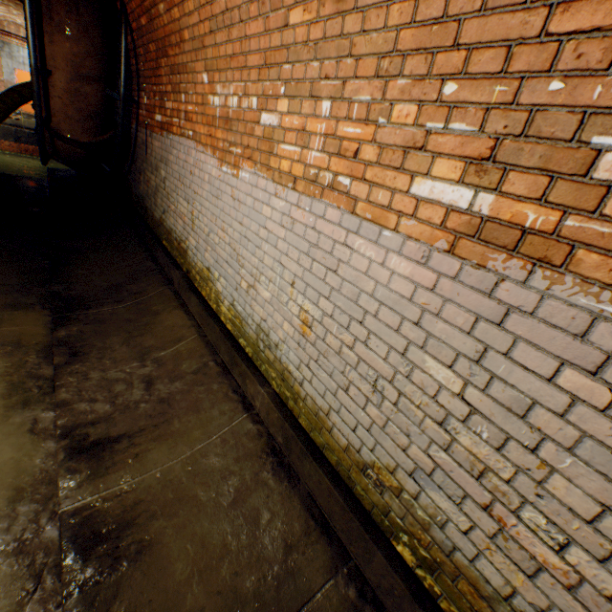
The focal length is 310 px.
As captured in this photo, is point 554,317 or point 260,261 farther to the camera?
point 260,261

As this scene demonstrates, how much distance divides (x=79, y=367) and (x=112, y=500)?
4.96ft

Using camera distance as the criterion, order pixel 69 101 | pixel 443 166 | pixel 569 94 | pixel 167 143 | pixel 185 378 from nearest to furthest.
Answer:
pixel 569 94 → pixel 443 166 → pixel 185 378 → pixel 167 143 → pixel 69 101

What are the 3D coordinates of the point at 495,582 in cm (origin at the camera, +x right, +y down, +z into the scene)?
(81, 118, 130)

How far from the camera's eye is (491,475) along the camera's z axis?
4.20ft

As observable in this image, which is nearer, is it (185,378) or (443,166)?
(443,166)

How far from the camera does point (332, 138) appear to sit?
1.82 meters

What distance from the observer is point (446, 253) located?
1.35m

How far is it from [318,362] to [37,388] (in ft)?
8.94

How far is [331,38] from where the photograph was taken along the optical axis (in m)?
1.69

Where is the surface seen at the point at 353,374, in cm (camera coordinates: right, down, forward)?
(29, 42, 187)

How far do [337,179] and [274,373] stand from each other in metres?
1.60

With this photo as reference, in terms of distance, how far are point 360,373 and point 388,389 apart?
210mm

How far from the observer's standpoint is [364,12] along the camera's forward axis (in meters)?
1.49

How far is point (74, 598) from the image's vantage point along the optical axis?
5.37 ft

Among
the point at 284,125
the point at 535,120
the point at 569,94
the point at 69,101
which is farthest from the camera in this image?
the point at 69,101

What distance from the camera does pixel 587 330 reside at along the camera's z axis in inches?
39.5

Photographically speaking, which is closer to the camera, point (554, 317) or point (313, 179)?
point (554, 317)

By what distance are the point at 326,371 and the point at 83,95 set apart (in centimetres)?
583

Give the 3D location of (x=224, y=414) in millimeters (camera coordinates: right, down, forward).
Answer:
(-704, 935, 2635)

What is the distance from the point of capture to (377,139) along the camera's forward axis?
1567mm

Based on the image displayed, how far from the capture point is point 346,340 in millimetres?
1893

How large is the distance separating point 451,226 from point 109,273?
5024 mm
